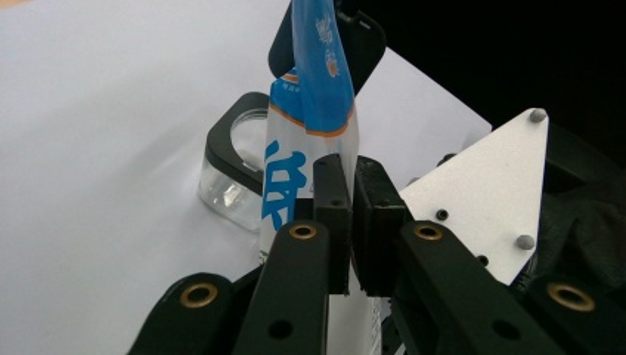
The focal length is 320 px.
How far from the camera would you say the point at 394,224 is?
8.0 centimetres
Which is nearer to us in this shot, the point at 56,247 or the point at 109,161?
the point at 56,247
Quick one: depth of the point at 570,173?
32.6 centimetres
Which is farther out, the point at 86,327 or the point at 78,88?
the point at 78,88
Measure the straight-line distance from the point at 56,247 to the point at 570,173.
45.7 centimetres
